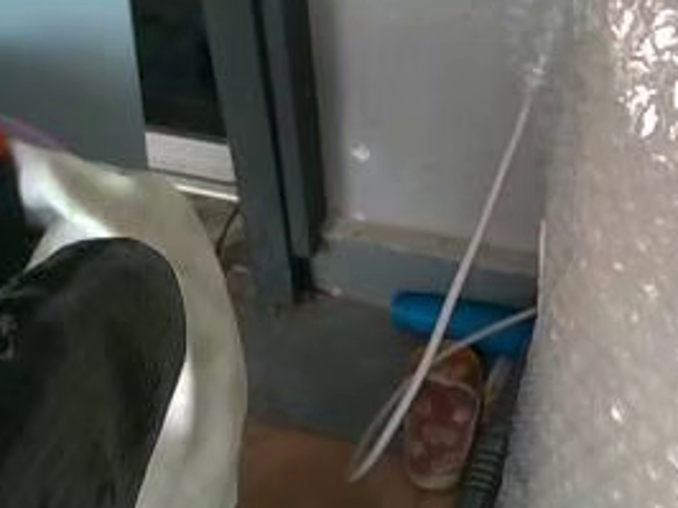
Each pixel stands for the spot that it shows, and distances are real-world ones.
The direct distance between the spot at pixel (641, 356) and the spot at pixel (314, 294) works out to 0.846 m.
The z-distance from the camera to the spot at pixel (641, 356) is 0.279 m.
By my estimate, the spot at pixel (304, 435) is 1.011 m from the camera.
